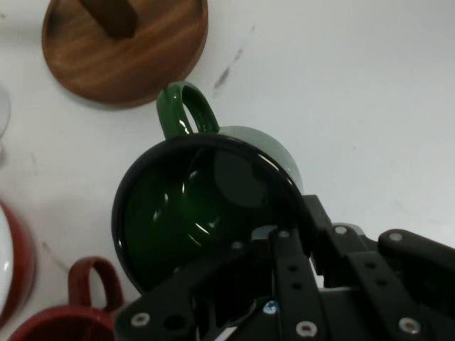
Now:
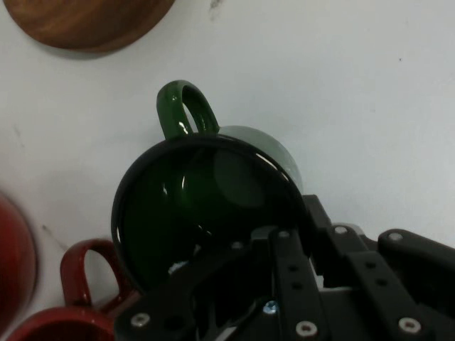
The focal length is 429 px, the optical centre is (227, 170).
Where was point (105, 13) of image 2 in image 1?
[129, 78]
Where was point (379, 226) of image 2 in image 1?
hidden
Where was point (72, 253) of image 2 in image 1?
[80, 265]
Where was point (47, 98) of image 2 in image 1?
[66, 135]
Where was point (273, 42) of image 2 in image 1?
[257, 120]
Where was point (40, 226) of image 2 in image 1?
[41, 242]
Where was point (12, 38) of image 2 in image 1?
[43, 82]
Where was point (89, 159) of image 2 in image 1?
[95, 190]
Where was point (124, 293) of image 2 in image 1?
[110, 306]
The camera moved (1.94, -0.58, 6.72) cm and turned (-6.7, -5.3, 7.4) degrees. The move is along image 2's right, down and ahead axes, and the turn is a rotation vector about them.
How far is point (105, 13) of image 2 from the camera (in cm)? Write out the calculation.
Same point in image 1: (129, 78)
Lens distortion: small
With the camera's turn undone = (129, 78) rotated by (6.7, 5.3, -7.4) degrees = (153, 37)
Parallax in x = 153 - 105 = 48 px
Pixels from centre = 153 - 227 = -74 px
Depth = (focal length × move right - pixels from centre × move ahead) / parallax = (429 × 1.94 - (-74) × 6.72) / 48 = (832.26 - (-497.28)) / 48 = 1329.54 / 48 = 27.7 cm
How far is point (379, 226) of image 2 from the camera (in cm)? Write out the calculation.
Same point in image 1: hidden, so can't triangulate
Depth ≈ 24.8 cm
